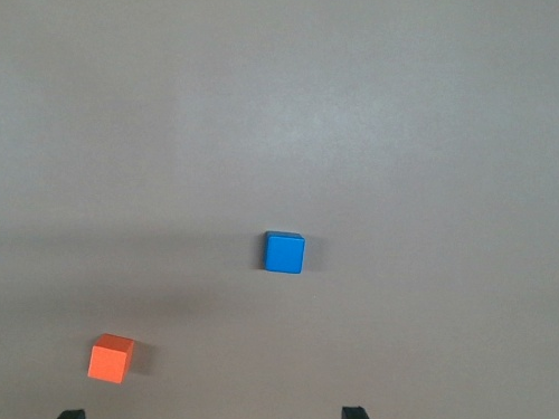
If this photo were flipped top-to-bottom, on which side of centre would the orange cube seen at [112, 351] be: right or left? Format: JSON
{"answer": "left"}
Suppose a hand passes sideways just in front of the lens, blocking the orange cube seen at [112, 351] later than the blue block seen at [283, 247]. From which side, right or left, did it enter? Format: JSON
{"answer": "right"}
